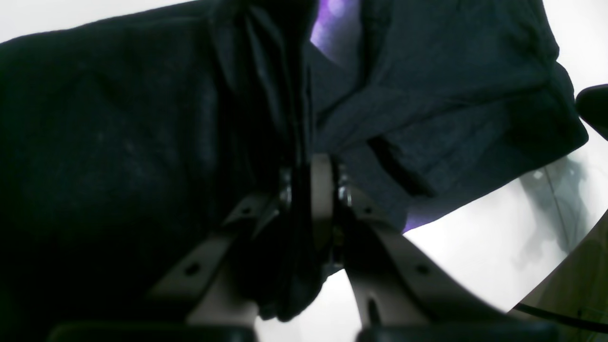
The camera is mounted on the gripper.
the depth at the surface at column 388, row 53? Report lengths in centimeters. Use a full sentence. From the lens, the surface at column 388, row 53 is about 17.4 centimeters away.
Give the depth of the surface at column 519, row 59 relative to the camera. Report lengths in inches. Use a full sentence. From where the picture was taken, the surface at column 519, row 59 is about 8.6 inches away.
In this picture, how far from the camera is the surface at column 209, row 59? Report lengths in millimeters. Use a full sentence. The surface at column 209, row 59 lies at roughly 125 millimeters from the camera.
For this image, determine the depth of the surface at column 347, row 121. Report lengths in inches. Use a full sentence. The z-distance from the camera to the surface at column 347, row 121 is 6.3 inches.
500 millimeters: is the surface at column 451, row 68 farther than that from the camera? no
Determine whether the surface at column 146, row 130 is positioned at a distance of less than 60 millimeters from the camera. no
